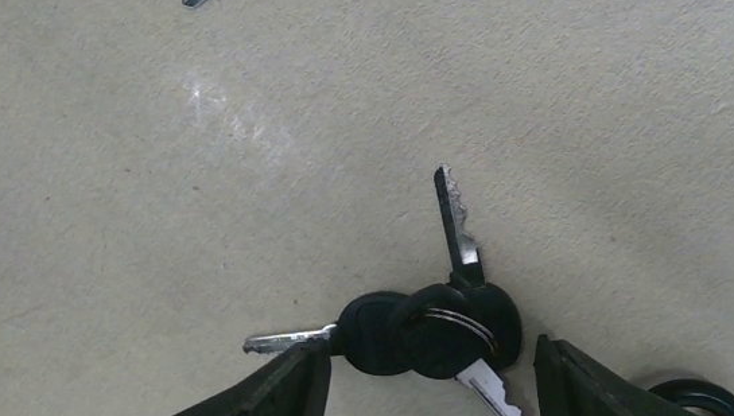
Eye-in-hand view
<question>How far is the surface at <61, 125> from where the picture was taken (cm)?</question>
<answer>Approximately 16.9 cm.</answer>
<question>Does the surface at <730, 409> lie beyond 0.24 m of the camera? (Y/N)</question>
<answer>N</answer>
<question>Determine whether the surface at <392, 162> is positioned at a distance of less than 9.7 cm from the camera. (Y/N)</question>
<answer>N</answer>
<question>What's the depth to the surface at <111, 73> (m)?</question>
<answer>Estimated at 0.161 m.</answer>
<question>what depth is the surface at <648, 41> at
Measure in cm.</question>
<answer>Depth: 12.4 cm.</answer>
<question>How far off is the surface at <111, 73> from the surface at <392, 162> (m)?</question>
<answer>roughly 0.077 m</answer>
